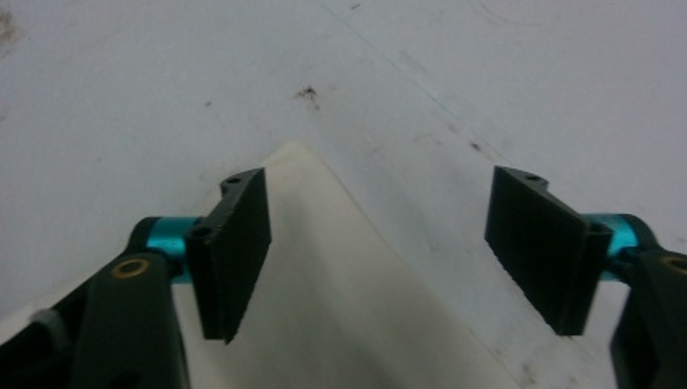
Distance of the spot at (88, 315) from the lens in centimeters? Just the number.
5.2
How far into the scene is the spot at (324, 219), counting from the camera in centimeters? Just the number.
13.4
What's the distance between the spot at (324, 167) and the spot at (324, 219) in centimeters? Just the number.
2.2
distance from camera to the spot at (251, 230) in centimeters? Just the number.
8.6
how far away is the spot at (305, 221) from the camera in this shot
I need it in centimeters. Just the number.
13.3
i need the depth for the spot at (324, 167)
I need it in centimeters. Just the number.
14.2
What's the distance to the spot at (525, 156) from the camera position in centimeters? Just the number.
14.5
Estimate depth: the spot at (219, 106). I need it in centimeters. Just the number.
15.3
